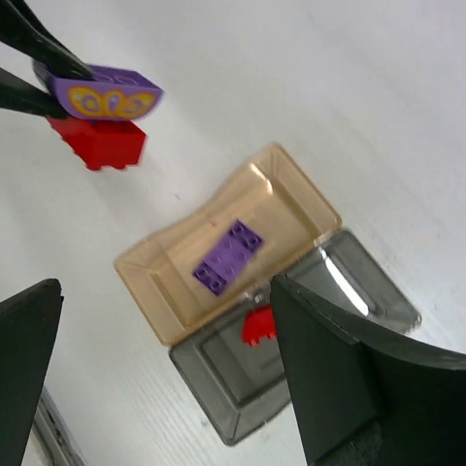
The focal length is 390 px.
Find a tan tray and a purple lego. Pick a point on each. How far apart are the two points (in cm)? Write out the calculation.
Tan tray: at (268, 193), depth ≈ 34.6 cm
Purple lego: at (119, 94), depth ≈ 20.0 cm
Difference across the image ≈ 11.7 cm
Depth difference = 34.6 - 20.0 = 14.6 cm
Straight-line distance = √(difference across the image² + depth difference²) = √(11.7² + 14.6²) = 18.7 cm
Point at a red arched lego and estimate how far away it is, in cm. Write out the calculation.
Pixel: (259, 324)
Edge pixels: (254, 310), (260, 340)
Apparent size = √((260 - 254)² + (340 - 310)²) = 31 px
Actual size ≈ 2.3 cm
Depth = focal length · actual size / apparent size = 390 · 2.3 / 31 = 28.9 cm
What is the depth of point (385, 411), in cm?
6.6
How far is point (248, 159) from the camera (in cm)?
35.6
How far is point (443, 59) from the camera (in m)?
0.327
